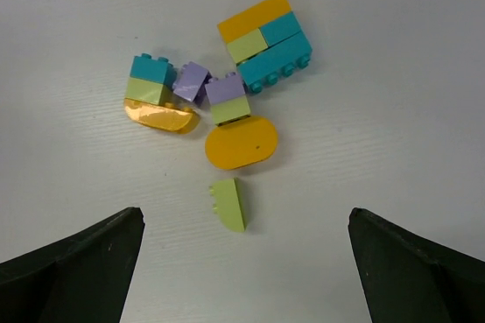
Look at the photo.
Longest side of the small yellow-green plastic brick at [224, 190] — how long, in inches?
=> 1.7 inches.
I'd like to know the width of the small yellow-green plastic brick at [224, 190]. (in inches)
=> 0.9 inches.
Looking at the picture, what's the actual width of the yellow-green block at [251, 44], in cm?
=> 1.9 centimeters.
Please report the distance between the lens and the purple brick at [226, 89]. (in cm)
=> 29.0 centimeters.
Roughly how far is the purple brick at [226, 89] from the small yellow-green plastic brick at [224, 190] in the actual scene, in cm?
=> 8.5 centimeters.
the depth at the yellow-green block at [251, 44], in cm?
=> 29.2 centimeters.
